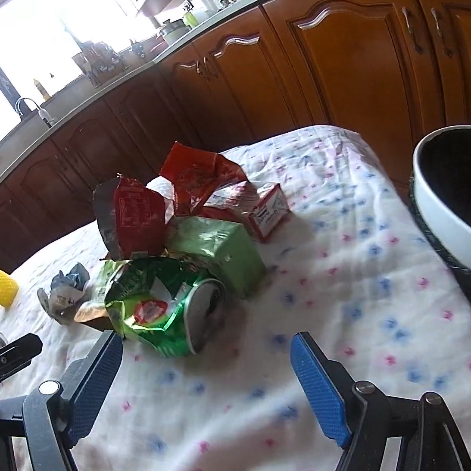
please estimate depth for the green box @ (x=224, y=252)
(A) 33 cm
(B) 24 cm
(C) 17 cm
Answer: (C)
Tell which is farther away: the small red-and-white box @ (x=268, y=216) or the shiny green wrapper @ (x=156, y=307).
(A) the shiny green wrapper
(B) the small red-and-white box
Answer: (B)
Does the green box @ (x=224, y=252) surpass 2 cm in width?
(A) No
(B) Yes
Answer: (B)
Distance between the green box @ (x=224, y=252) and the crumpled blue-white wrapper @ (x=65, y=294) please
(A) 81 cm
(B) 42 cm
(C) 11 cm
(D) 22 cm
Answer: (D)
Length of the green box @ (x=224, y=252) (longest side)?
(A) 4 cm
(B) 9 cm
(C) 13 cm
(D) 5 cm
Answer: (B)
